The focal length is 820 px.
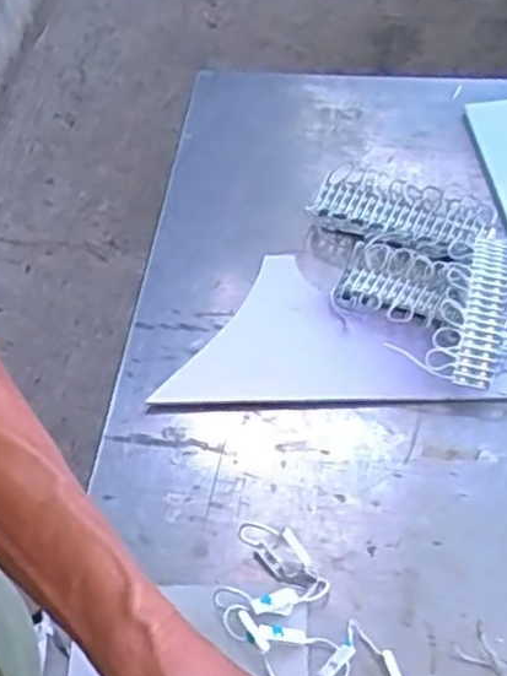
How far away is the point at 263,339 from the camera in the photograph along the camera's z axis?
603mm

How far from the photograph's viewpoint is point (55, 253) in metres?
1.733

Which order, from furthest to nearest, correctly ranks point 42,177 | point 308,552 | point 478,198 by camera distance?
1. point 42,177
2. point 478,198
3. point 308,552

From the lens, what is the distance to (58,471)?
33.1cm

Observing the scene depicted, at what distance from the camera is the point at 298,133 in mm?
745

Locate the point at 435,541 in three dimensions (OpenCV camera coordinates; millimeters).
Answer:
(113, 126, 499)

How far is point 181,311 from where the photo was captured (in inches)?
24.55

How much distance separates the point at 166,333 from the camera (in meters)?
0.613

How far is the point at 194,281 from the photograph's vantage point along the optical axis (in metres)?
0.647

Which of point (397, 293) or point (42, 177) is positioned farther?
point (42, 177)

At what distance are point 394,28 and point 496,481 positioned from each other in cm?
217.7

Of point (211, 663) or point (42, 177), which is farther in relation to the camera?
point (42, 177)

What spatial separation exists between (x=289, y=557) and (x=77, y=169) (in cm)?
149.8

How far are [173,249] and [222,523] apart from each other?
251 mm

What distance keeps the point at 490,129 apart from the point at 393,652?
1.575 ft

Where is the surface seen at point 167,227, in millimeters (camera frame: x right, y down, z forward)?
(-71, -89, 679)

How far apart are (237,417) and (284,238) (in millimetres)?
184

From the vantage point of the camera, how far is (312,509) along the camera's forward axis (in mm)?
513

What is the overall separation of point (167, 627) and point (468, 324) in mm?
339

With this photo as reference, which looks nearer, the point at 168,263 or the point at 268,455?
the point at 268,455

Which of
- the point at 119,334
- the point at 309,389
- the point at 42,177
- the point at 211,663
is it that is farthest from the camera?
the point at 42,177

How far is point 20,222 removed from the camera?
1.785 metres

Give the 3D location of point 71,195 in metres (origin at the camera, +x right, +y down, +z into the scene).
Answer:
(-0.396, -0.307, 1.808)
